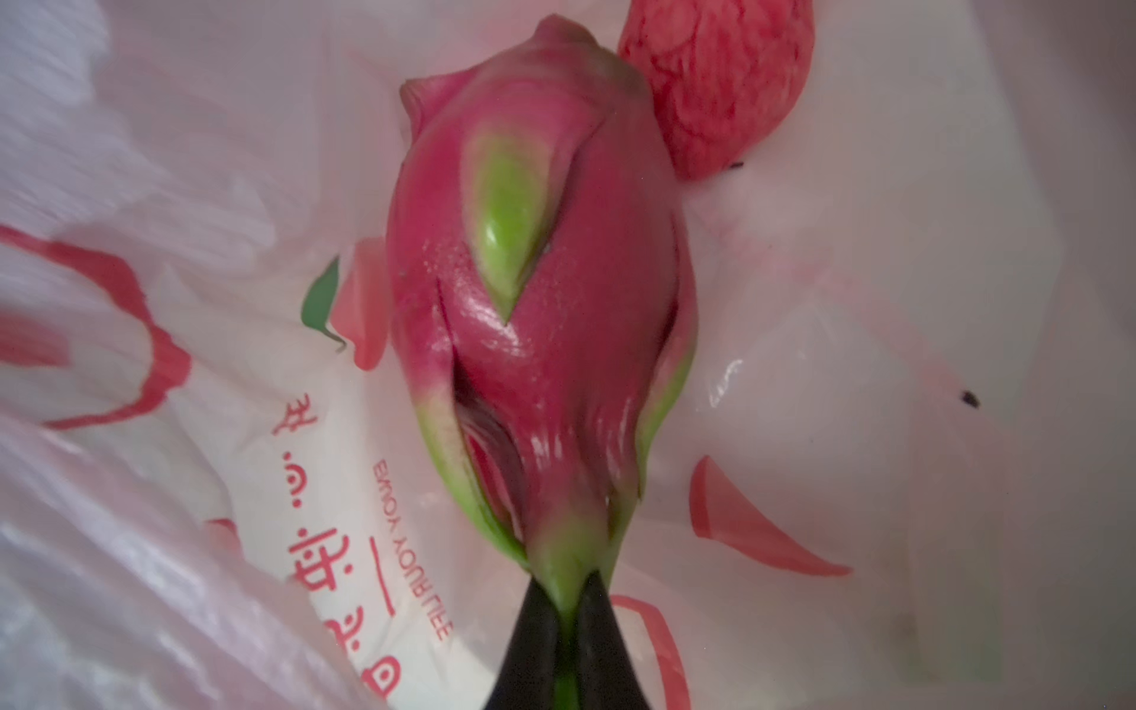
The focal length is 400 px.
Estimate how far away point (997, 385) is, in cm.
14.3
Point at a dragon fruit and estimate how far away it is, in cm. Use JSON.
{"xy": [546, 319], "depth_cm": 6.9}
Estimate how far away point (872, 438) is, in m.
0.143
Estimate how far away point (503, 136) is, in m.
0.069
